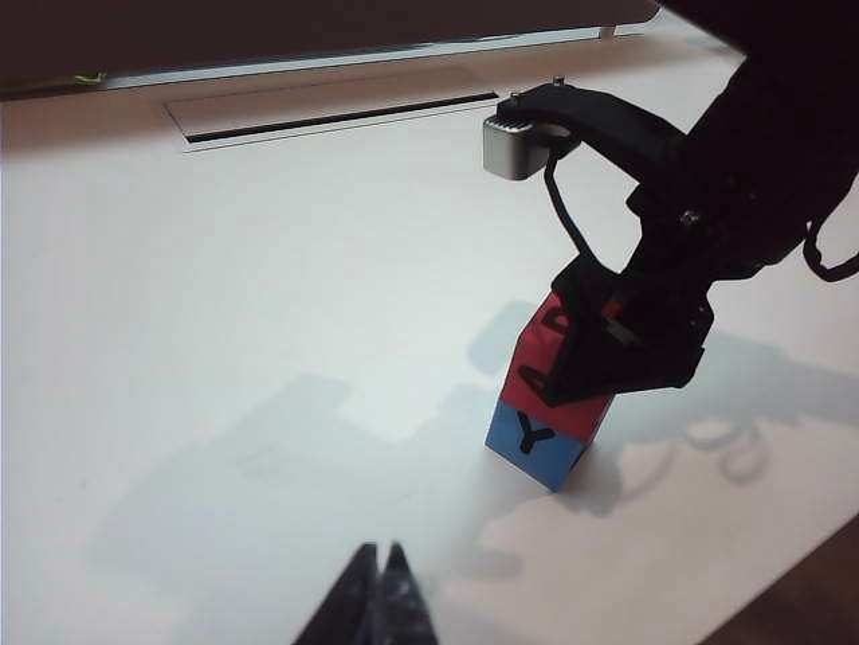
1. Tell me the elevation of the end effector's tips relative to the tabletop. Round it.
Approx. 8 inches
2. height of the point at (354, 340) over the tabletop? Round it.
Approx. 0 inches
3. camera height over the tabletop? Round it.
Approx. 12 inches
